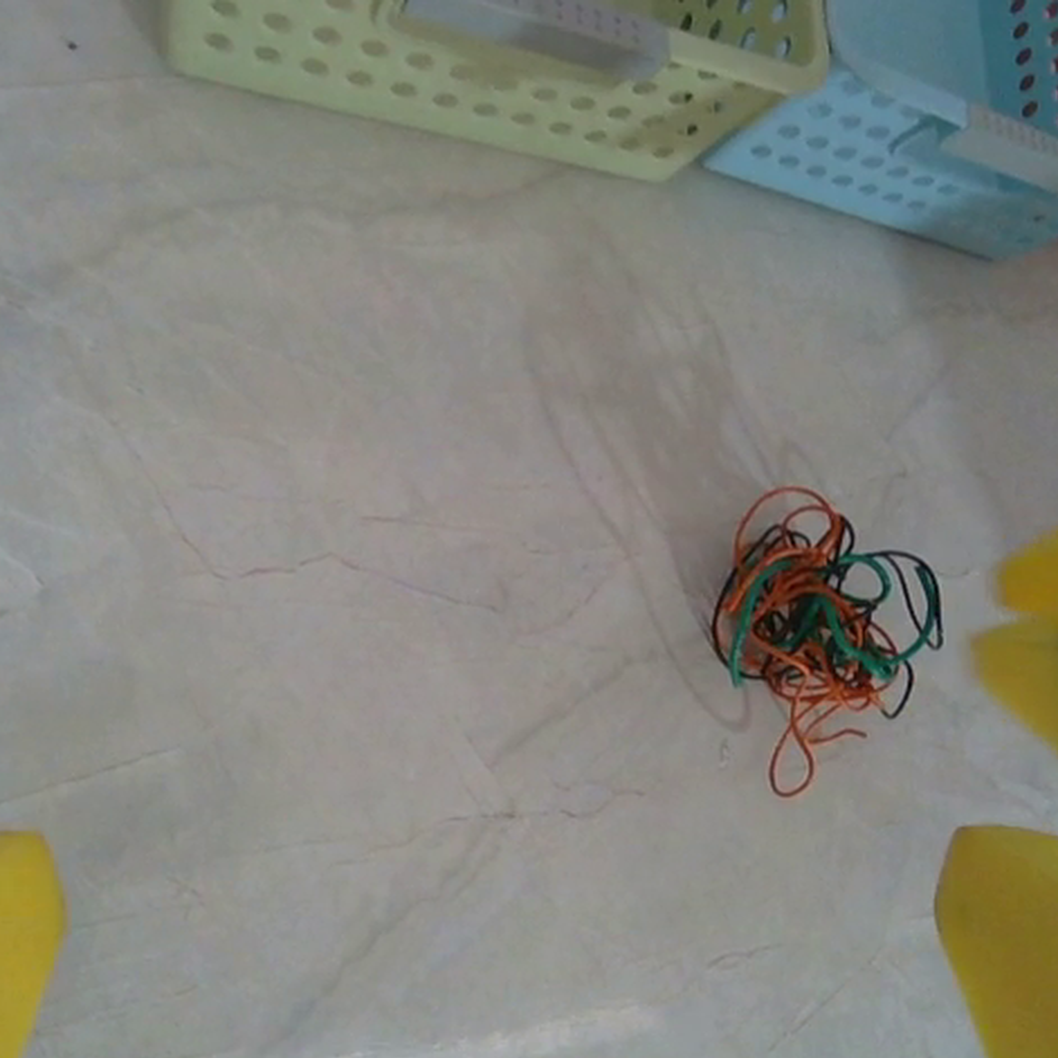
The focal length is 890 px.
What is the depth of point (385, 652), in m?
0.28
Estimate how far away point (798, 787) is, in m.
0.34
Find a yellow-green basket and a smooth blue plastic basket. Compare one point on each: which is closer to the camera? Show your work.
Yellow-green basket: pixel (356, 57), depth ≈ 26.8 cm
Smooth blue plastic basket: pixel (993, 129), depth ≈ 31.4 cm
Compare the depths: 26.8 < 31.4
Closer: yellow-green basket
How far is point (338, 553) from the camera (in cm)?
27.7
